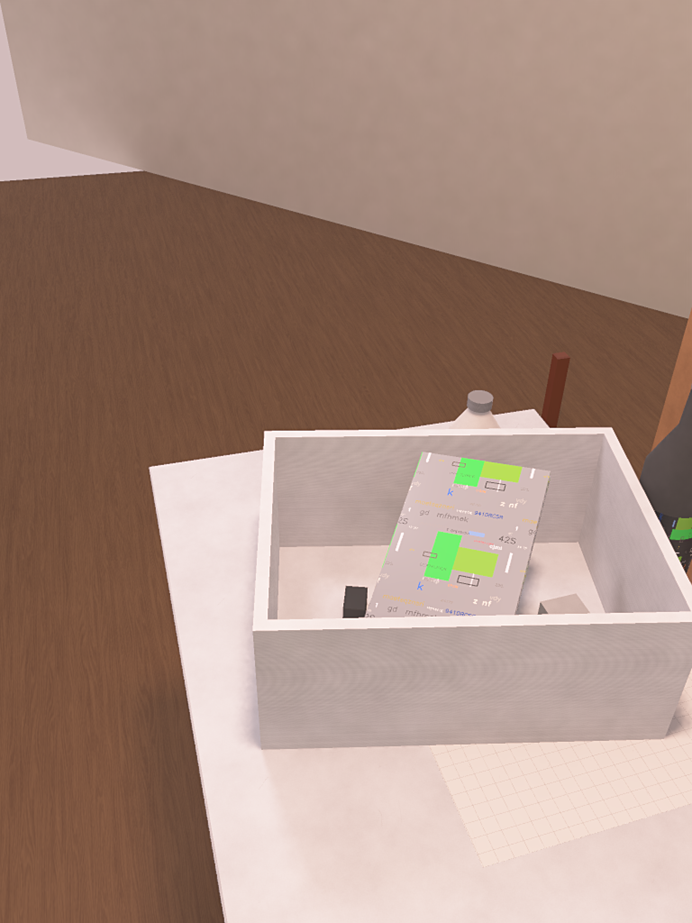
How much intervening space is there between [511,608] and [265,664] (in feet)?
0.798

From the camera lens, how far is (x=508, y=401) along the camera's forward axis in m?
3.072

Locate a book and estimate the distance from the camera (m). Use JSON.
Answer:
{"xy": [461, 540], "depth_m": 0.886}

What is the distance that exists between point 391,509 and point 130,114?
4475mm

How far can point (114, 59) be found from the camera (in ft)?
15.418

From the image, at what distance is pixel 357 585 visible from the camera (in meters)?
1.018

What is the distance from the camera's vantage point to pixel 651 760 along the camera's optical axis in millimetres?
838

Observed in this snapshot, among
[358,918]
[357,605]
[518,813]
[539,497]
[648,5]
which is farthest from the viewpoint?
[648,5]

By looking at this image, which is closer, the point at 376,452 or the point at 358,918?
the point at 358,918

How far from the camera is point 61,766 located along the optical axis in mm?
1869

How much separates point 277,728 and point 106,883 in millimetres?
1090

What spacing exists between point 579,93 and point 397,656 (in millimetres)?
3226

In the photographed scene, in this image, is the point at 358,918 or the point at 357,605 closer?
the point at 358,918

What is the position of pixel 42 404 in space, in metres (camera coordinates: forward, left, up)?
(3.010, 1.060, 0.200)

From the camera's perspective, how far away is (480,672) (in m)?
0.785

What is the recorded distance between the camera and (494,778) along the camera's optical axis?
0.820 meters

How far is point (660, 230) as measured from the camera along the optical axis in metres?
3.495

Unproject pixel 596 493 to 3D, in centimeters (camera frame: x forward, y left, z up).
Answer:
(101.6, -29.5, -3.8)
